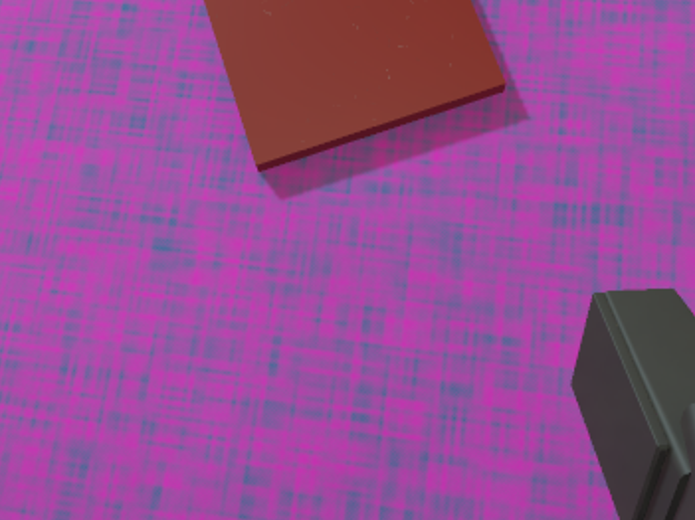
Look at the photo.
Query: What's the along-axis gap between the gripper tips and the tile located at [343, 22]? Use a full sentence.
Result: The approach-axis offset between the TCP and the tile located at [343, 22] is 0.082 m.
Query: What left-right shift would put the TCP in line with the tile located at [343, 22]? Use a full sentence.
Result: The sideways correction needed to align the end effector with the tile located at [343, 22] is 0.019 m to the right.
